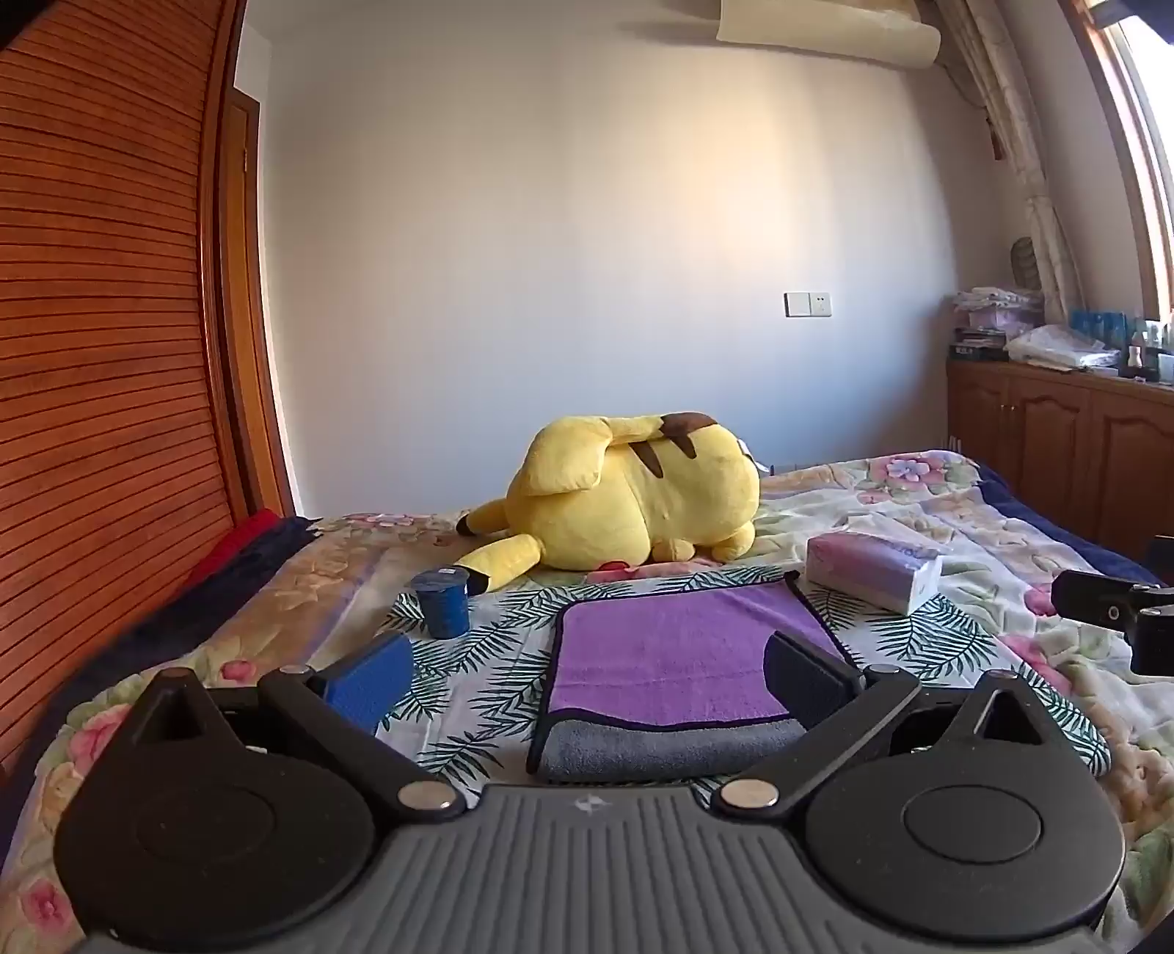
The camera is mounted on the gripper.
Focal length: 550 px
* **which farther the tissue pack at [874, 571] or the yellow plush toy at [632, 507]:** The yellow plush toy
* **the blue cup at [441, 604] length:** 8.2 centimetres
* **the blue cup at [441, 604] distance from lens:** 58.2 centimetres
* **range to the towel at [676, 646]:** 53.0 centimetres
